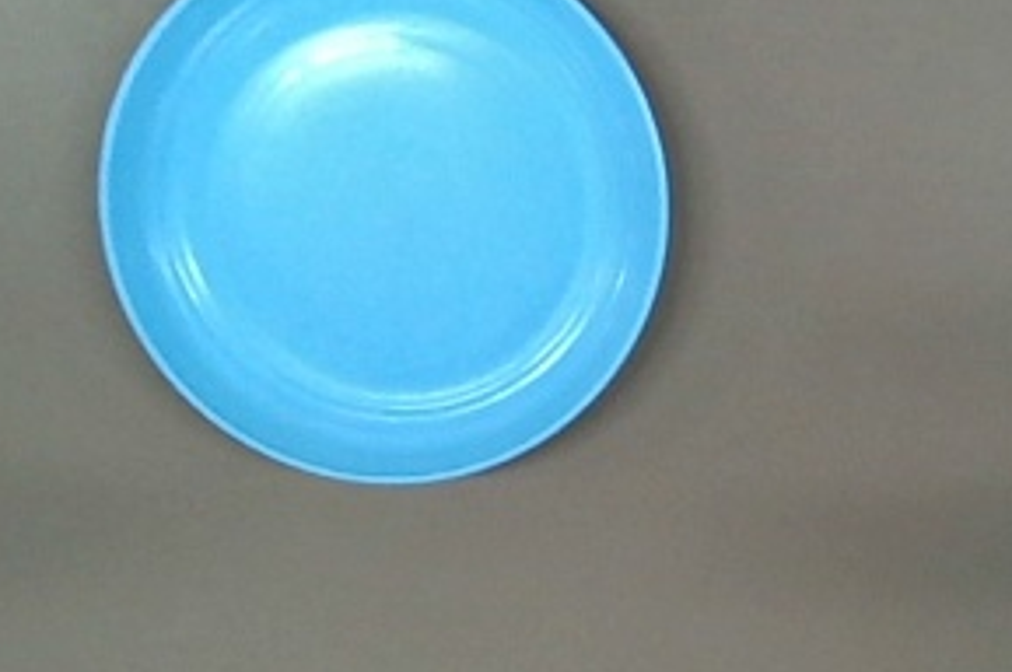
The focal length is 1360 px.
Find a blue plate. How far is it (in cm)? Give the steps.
Pixel: (383, 173)
Opposite edges: (103, 201), (667, 201)
Size in the image = 667 - 103 = 564 px
Real size ≈ 19.9 cm
Distance = focal length * real size / size in the image = 1360 * 19.9 / 564 = 48.0 cm
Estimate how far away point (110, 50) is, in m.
0.488
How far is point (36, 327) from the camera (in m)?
0.506
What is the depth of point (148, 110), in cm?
47.5
